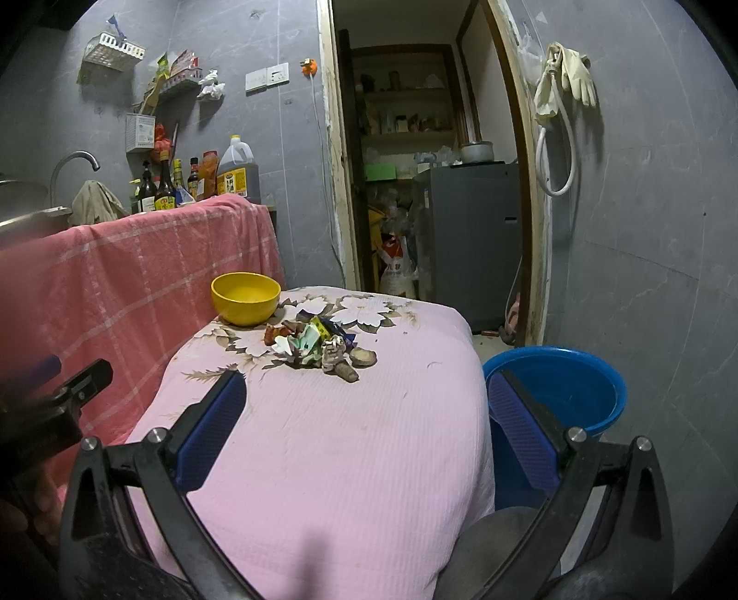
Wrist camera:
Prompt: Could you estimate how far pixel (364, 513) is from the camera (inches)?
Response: 6.5 in

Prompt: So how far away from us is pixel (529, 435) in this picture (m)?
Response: 0.070 m

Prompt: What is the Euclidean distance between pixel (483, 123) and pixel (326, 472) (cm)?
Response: 208.8 cm

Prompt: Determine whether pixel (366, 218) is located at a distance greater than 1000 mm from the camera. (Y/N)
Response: Y

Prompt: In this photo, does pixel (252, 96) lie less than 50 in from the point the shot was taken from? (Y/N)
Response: Y

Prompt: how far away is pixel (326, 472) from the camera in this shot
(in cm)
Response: 20.6 cm

